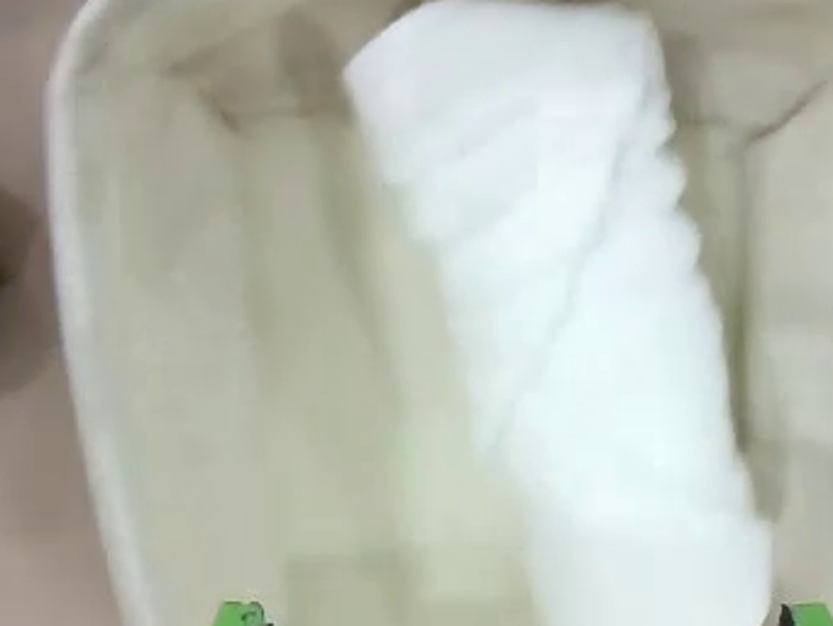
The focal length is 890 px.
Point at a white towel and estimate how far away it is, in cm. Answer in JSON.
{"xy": [575, 333], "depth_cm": 22.7}
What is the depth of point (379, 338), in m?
0.30
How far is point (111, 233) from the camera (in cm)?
18.3
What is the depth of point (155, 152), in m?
0.21
